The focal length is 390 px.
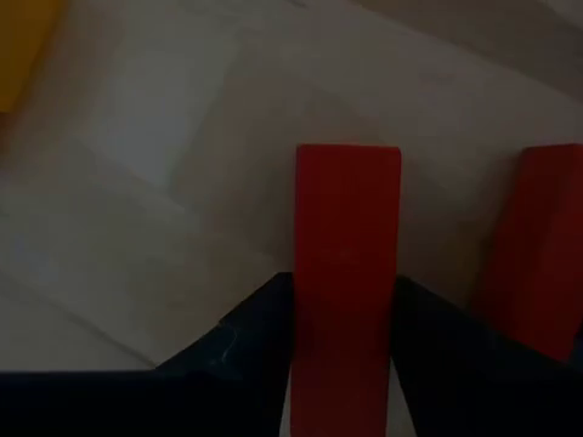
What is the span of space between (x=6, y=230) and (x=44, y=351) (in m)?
0.040

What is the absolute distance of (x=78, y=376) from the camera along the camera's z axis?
0.118ft

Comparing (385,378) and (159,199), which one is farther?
(159,199)

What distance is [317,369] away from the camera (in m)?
0.093

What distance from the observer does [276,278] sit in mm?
101

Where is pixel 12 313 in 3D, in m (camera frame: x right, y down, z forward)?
(-0.087, 0.030, 0.126)

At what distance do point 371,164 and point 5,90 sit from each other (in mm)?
98

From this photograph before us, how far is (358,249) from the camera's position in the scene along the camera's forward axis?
9.0 cm

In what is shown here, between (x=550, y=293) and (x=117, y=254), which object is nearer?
(x=550, y=293)

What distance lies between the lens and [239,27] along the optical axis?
4.17 inches

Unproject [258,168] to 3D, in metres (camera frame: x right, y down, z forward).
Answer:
(-0.009, -0.014, 0.110)

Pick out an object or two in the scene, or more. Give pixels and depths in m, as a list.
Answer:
- long red block (346,243): 0.090 m

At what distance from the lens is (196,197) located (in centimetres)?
11.3

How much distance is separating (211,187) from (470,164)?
0.232 feet

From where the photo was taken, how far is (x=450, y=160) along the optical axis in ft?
0.339

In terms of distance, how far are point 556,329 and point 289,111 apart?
3.30 inches

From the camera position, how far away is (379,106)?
0.104m
